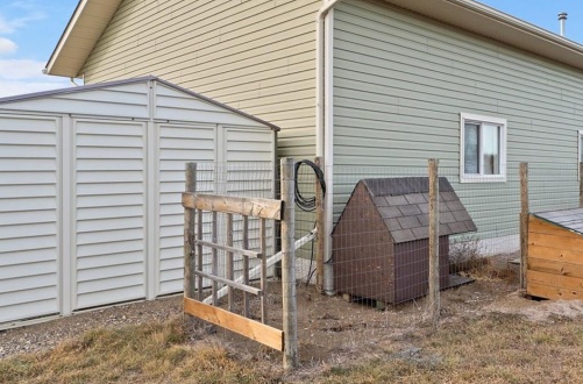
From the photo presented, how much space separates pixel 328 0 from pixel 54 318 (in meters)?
4.67

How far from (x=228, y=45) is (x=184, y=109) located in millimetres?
2339

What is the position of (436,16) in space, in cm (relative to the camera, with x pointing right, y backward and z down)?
(228, -714, -273)

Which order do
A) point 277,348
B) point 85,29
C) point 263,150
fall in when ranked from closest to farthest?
point 277,348, point 263,150, point 85,29

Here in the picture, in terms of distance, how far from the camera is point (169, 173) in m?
5.91

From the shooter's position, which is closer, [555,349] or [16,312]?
[555,349]

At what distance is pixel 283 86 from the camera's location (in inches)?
265

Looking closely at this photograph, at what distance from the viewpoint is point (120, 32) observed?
10.8 meters

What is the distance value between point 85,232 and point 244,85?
3.26 metres

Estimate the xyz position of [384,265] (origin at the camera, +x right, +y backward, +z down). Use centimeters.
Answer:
(106, -524, 83)

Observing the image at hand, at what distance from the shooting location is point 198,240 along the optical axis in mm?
4798

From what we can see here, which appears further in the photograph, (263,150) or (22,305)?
(263,150)

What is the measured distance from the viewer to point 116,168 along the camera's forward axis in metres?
5.60

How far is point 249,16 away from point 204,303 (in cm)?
459

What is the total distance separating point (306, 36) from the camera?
628cm

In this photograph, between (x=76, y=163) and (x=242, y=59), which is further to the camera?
(x=242, y=59)

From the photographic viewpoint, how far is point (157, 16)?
31.2 feet

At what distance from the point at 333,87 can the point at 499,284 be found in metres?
3.50

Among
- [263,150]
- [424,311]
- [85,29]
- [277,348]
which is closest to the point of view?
[277,348]

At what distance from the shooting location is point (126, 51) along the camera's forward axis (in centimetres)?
1065

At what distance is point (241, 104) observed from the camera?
7.61 meters

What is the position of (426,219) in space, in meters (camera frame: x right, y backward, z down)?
(1.64, -5.56, 0.33)

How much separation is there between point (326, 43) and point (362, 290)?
307 cm
